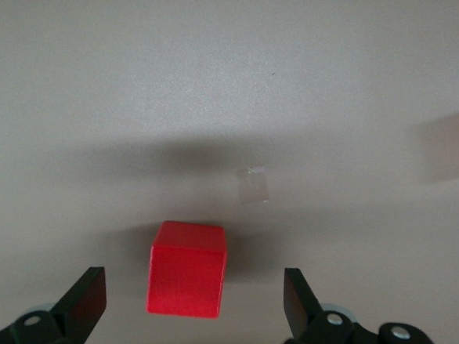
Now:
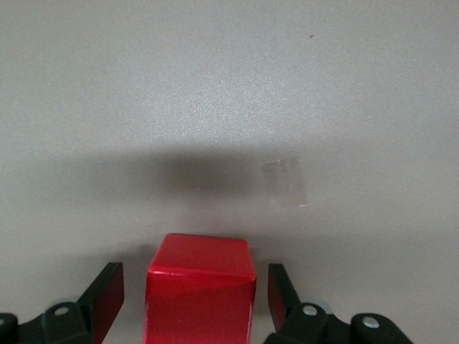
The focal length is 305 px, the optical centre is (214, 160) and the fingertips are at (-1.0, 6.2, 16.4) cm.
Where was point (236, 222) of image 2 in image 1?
[215, 213]
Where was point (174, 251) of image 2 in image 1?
[169, 234]
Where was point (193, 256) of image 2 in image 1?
[184, 238]
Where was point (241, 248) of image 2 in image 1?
[218, 233]
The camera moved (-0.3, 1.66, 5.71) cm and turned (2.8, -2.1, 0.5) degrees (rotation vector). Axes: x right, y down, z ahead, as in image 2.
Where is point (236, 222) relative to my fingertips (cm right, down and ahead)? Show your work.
Match in image 1: (215, 213)
Lens distortion: small
Without the rotation = (215, 213) rotated by (-2.8, 2.1, -0.5) degrees = (227, 228)
Shift in x = 227 - 236 = -9 px, too small to triangulate
Depth by eye: about 18.3 cm
Right of the camera = (x - centre x) * depth / focal length = (236 - 214) * 18.3 / 305 = 1.3 cm
Down from the camera = (y - centre y) * depth / focal length = (222 - 160) * 18.3 / 305 = 3.7 cm
Offset = (right, down, depth) - fingertips = (1.3, 3.7, 18.3) - (-1.0, 6.2, 16.4) = (2.3, -2.5, 1.9) cm
Between the fingers? no
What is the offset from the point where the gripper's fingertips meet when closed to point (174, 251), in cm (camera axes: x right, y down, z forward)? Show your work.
Match in image 1: (169, 234)
Lens distortion: small
Without the rotation = (169, 234) rotated by (-2.8, 2.1, -0.5) degrees = (181, 250)
Shift in x = 181 - 174 = 7 px, too small to triangulate
Depth by eye: about 15.5 cm
Right of the camera = (x - centre x) * depth / focal length = (174 - 214) * 15.5 / 305 = -2.0 cm
Down from the camera = (y - centre y) * depth / focal length = (251 - 160) * 15.5 / 305 = 4.6 cm
Offset = (right, down, depth) - fingertips = (-2.0, 4.6, 15.5) - (-1.0, 6.2, 16.4) = (-1.0, -1.6, -0.9) cm
Between the fingers? maybe
